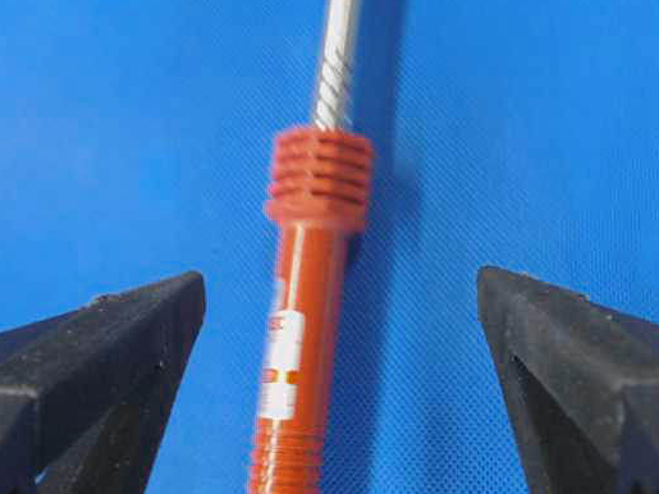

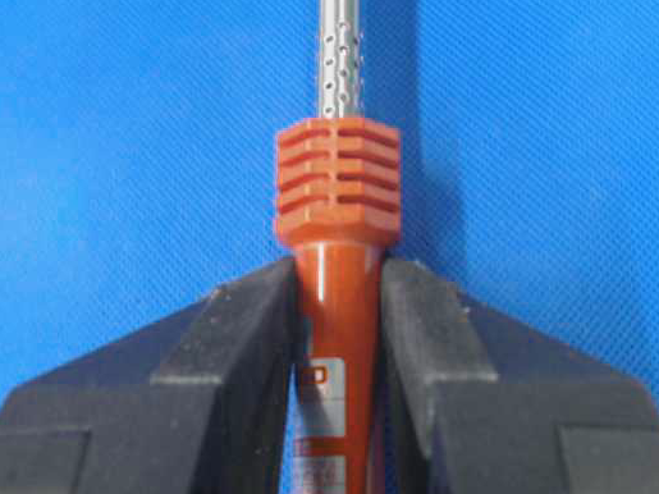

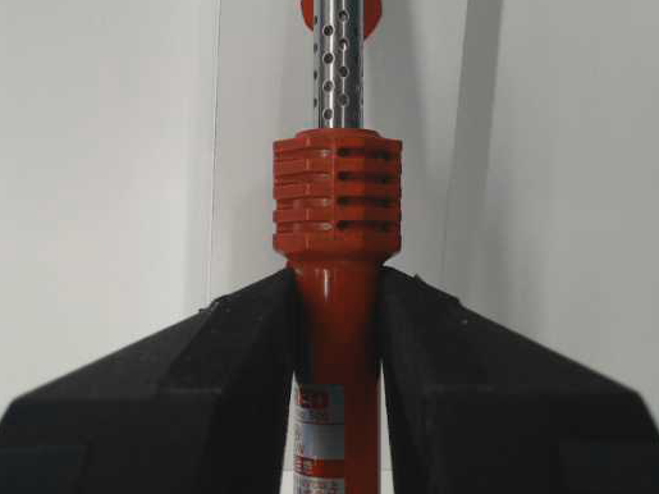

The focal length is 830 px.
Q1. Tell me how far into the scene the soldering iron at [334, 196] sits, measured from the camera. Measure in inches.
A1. 5.8 inches.

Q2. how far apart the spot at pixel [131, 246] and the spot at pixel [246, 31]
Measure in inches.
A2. 2.4 inches.

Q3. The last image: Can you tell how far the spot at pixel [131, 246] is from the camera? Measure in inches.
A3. 8.1 inches.

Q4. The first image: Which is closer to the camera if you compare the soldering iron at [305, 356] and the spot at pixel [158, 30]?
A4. The soldering iron at [305, 356].

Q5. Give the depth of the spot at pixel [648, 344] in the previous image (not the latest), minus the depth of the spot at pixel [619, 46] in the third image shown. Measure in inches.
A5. -2.9 inches.

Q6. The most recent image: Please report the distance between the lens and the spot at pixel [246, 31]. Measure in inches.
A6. 7.2 inches.

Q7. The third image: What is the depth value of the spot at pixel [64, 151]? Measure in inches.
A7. 7.8 inches.

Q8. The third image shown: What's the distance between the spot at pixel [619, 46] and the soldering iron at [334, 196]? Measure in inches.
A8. 4.0 inches.

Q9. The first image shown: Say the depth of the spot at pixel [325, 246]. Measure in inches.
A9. 7.2 inches.

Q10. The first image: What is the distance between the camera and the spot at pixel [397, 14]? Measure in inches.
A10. 8.4 inches.

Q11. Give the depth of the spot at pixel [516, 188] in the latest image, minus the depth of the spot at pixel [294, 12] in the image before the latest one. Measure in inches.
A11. 1.9 inches.

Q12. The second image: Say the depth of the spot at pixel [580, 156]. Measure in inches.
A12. 5.6 inches.

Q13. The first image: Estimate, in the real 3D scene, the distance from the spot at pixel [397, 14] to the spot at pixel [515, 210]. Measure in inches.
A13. 2.4 inches.

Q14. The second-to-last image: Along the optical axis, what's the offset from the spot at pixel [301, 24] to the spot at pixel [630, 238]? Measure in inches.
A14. -1.0 inches.

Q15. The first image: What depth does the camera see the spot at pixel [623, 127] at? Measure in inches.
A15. 7.6 inches.

